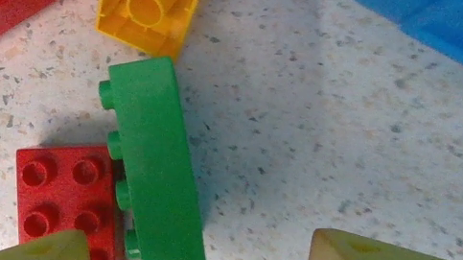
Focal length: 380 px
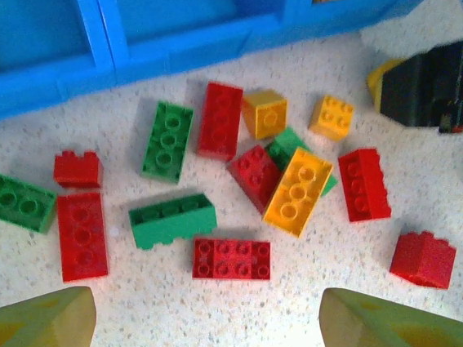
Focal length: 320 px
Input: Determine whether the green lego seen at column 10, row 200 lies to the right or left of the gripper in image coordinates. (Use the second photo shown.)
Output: Left.
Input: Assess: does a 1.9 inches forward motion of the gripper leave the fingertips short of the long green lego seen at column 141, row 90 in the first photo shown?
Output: No.
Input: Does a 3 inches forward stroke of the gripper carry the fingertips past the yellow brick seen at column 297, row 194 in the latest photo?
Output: No.
